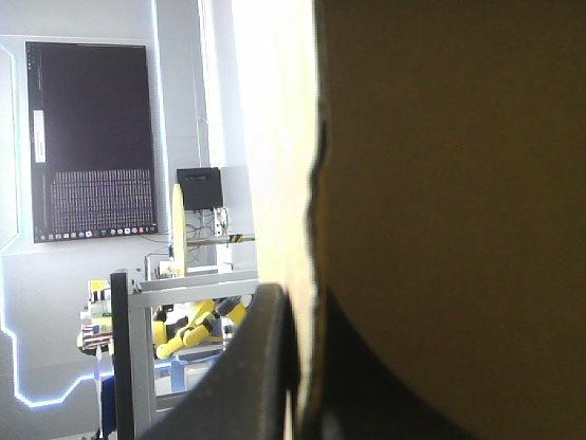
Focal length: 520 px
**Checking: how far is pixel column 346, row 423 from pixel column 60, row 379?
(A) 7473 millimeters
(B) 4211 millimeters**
B

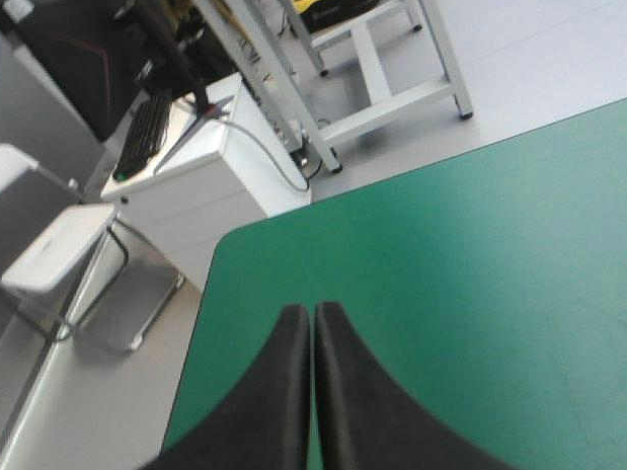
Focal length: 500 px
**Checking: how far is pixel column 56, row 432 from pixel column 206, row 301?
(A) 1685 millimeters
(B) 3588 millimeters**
A

